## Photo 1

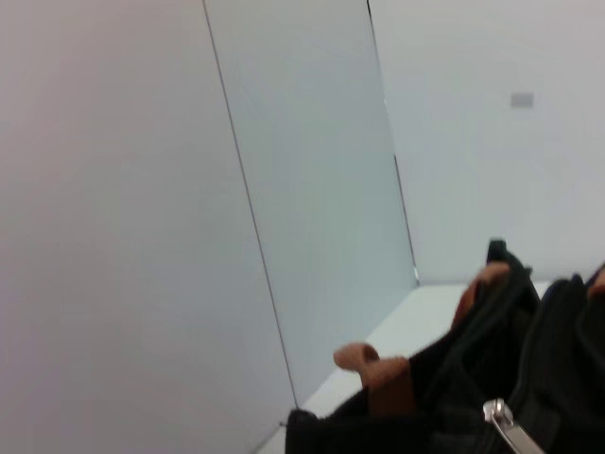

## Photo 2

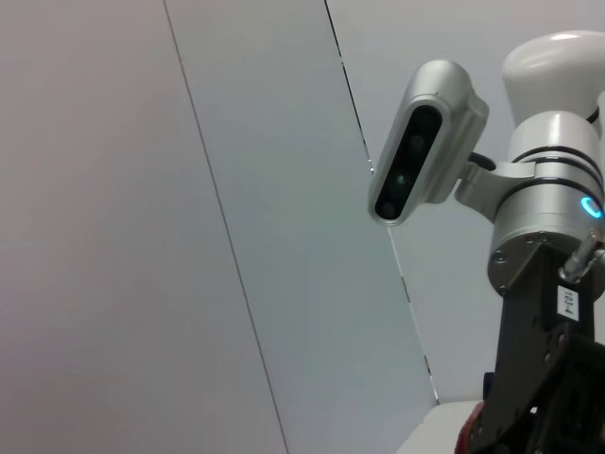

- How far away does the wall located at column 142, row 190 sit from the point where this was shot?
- 575 millimetres
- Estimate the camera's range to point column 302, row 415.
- 705 millimetres
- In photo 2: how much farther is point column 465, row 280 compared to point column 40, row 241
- 469 millimetres
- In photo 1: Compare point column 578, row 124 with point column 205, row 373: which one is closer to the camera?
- Point column 205, row 373
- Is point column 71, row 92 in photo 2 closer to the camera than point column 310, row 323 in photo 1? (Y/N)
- Y
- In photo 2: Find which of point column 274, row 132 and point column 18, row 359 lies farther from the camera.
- Point column 274, row 132
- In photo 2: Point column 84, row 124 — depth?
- 535 millimetres
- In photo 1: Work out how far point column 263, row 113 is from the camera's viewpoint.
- 684 millimetres
